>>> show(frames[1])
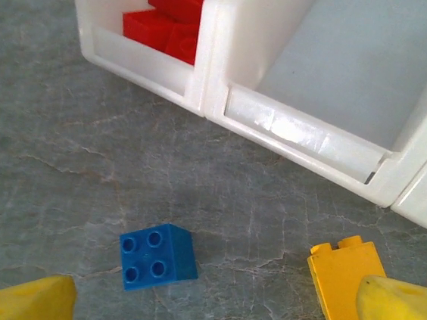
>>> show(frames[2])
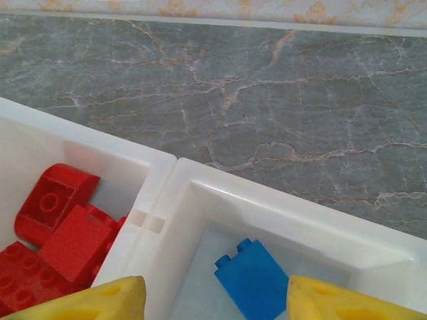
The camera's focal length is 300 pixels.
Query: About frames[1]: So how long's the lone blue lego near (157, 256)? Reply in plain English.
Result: My estimate is 1.8 inches.
